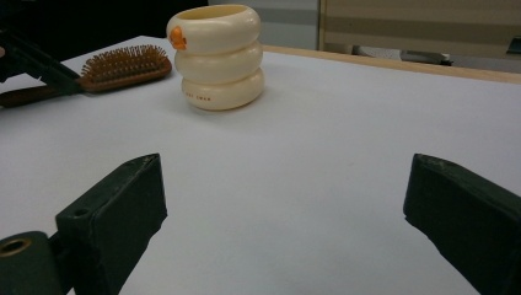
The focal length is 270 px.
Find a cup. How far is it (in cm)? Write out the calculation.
Position in the image: (219, 55)
Edges: (174, 61), (262, 54)
Size in the image = √((262 − 174)² + (61 − 54)²) = 88 px
Physical size ≈ 9.8 cm
Distance = focal length × physical size ÷ size in the image = 270 × 9.8 ÷ 88 = 30.1 cm
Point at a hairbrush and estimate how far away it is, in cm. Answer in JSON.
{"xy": [123, 66], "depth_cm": 39.5}
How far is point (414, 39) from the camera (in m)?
1.226
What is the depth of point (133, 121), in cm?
31.3
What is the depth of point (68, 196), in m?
0.220
